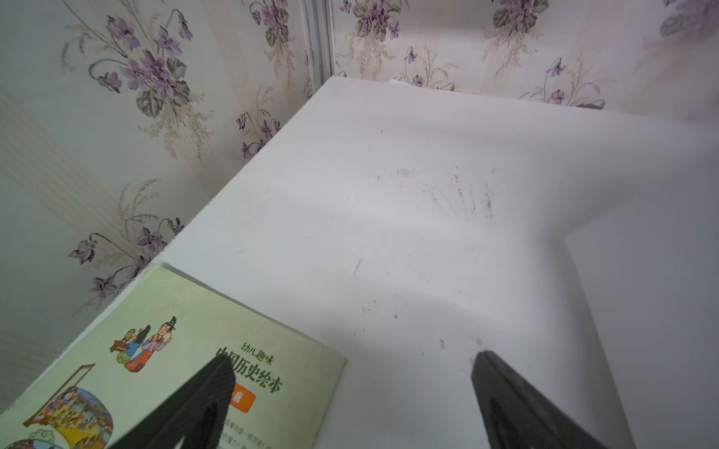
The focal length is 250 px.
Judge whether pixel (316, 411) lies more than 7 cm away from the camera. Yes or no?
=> yes
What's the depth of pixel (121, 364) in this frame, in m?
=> 0.181 m
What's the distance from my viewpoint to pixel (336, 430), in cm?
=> 15.4 cm
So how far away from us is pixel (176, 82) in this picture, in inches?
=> 10.9 in
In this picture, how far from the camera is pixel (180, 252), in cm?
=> 24.5 cm
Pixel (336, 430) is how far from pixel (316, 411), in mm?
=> 16 mm
